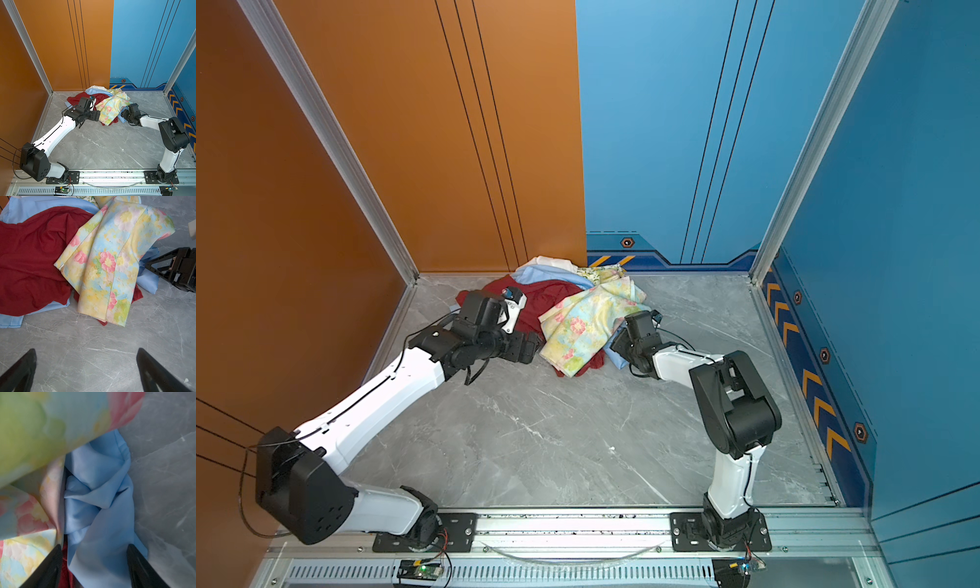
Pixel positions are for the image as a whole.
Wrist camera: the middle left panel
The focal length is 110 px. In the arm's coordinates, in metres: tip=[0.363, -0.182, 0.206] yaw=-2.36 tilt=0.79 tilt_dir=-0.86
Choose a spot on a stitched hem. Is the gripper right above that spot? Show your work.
Stitched hem: at (12, 321)
Where the gripper would land: (81, 340)
Gap right in the image ≈ -0.159 m
Gap up in the image ≈ 0.040 m
Image right, in the arm's axes = (cos(yaw), sin(yaw)) = (cos(-2.36), sin(-2.36)) = (-0.710, -0.704)
Image up, in the arm's axes = (-sin(yaw), cos(yaw)) = (0.704, -0.710)
Move = gap right * image right + gap up * image up = -0.159 * (-0.710, -0.704) + 0.040 * (0.704, -0.710) = (0.141, 0.084) m
New position = tip + move = (0.363, -0.182) + (0.141, 0.084) = (0.504, -0.098) m
Distance to move = sqrt(0.141^2 + 0.084^2) = 0.164 m
Lined up (within 0.02 m)? 0.164 >= 0.02, so no
